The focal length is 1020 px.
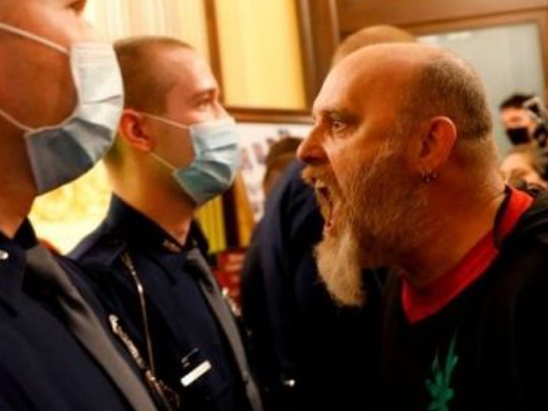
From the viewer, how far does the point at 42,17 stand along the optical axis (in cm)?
140

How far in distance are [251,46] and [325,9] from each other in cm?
59

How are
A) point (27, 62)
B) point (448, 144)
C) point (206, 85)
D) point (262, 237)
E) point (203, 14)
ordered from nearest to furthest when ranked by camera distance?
point (27, 62) → point (448, 144) → point (206, 85) → point (262, 237) → point (203, 14)

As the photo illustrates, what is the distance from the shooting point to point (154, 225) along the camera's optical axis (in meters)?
2.35

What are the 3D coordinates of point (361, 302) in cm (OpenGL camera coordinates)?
(19, -22, -231)

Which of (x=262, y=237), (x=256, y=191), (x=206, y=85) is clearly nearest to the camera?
(x=206, y=85)

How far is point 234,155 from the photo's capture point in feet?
8.49

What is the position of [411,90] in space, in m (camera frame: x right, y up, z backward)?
(0.28, 0.23, -2.08)

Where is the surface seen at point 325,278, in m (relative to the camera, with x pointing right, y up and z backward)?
(0.11, -0.16, -2.25)

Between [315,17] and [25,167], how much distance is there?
6215 millimetres

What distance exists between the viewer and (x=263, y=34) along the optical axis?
744 centimetres

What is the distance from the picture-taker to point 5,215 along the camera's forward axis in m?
1.37

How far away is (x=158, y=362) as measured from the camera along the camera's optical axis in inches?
83.1

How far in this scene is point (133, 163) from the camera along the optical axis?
8.15ft

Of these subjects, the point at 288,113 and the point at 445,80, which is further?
the point at 288,113

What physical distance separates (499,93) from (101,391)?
21.4 feet

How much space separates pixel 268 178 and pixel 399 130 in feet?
7.89

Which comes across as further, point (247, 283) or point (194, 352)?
point (247, 283)

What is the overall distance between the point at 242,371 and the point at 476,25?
223 inches

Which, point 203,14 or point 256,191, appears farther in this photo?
point 203,14

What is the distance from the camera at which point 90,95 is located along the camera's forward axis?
146 cm

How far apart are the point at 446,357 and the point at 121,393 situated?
76 centimetres

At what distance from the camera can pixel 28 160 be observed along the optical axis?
1.38 meters
